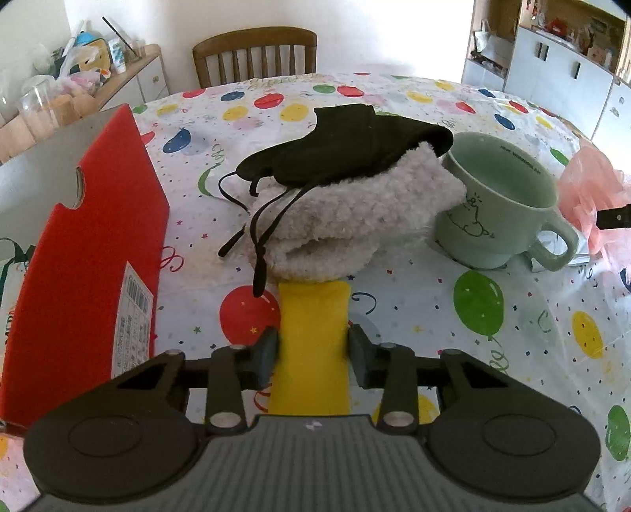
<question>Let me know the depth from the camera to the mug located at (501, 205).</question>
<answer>13.9 cm</answer>
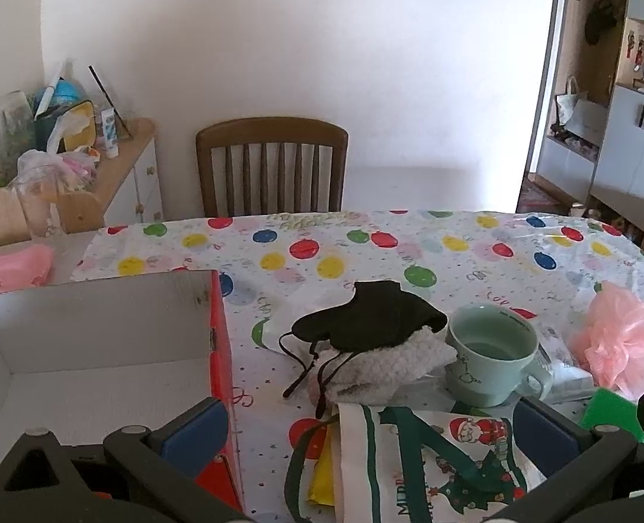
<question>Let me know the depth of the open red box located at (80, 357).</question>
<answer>42.0 cm</answer>
